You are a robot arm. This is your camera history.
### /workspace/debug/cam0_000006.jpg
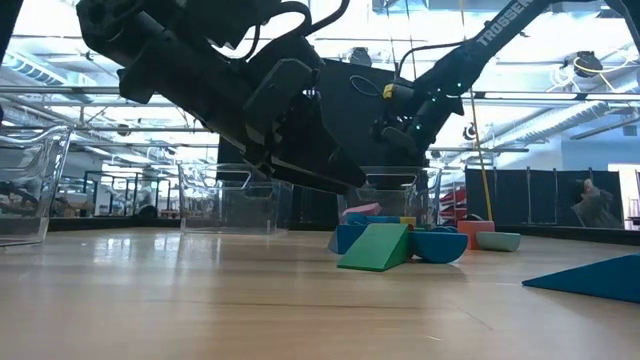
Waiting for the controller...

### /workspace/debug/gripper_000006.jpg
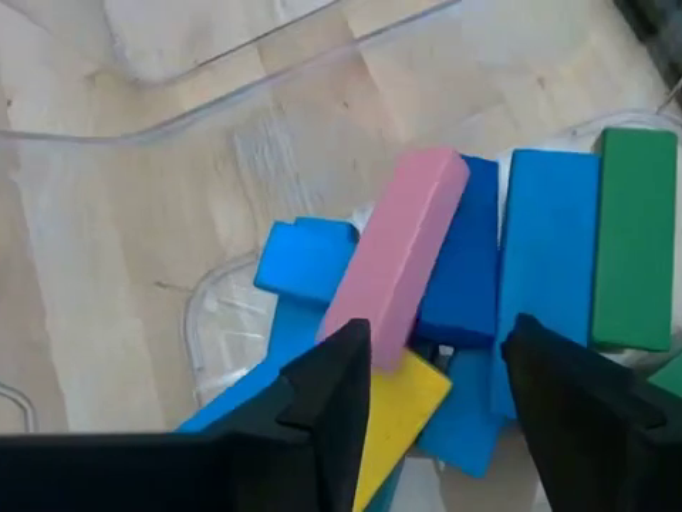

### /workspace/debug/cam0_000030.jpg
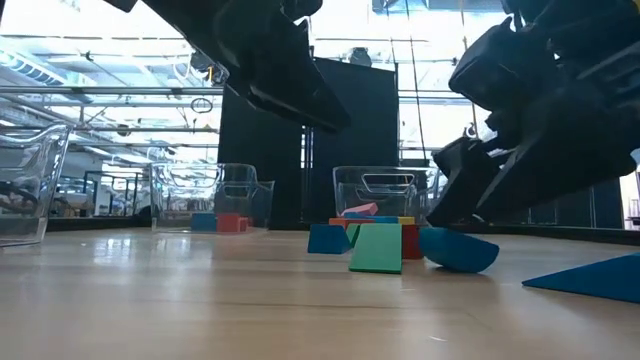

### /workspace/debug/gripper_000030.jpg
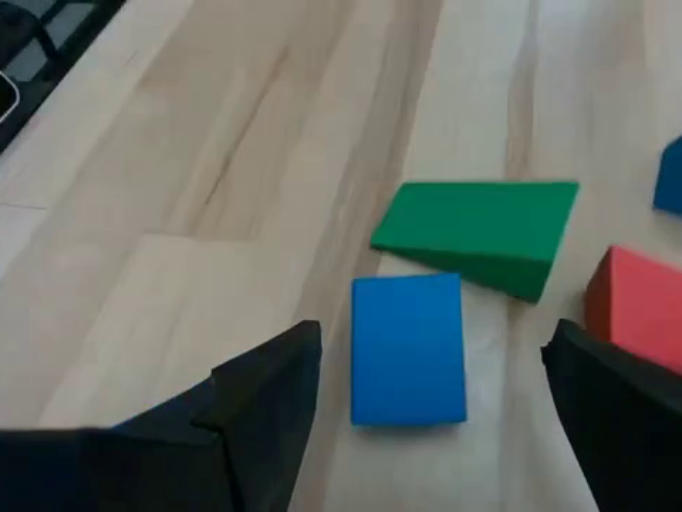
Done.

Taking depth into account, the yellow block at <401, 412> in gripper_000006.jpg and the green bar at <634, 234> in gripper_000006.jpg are 98 millimeters apart.
